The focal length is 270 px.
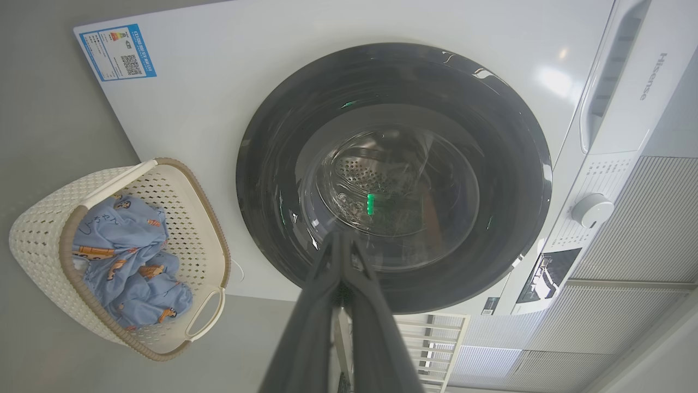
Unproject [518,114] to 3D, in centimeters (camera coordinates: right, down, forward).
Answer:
(19.7, -8.8, 31.1)

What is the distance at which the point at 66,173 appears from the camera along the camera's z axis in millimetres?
369

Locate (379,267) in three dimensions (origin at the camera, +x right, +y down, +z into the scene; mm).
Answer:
(60, 147, 518)

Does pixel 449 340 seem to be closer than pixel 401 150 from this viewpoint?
No

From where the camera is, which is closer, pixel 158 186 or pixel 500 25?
pixel 500 25

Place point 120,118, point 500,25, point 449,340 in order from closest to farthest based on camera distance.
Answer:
point 500,25 < point 120,118 < point 449,340

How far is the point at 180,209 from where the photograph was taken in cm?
47.7

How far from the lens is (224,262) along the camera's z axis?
53.1 centimetres

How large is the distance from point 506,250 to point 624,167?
0.20 meters

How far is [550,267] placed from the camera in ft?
1.61

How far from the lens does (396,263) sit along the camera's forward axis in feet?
1.71

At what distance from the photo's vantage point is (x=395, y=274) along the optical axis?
20.21 inches

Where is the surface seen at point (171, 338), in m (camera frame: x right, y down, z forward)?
(-0.286, 0.238, 0.428)

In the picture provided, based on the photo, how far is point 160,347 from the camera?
406 millimetres

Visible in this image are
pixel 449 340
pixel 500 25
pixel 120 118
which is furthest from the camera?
pixel 449 340

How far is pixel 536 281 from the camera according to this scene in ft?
1.69

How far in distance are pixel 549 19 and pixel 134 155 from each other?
0.64 meters

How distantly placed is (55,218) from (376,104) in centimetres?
39.1

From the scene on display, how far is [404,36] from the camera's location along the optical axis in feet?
1.00

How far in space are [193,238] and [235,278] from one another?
0.524 feet

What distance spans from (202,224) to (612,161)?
2.171 feet

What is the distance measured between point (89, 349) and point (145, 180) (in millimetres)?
271

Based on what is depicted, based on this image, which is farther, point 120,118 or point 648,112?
point 120,118
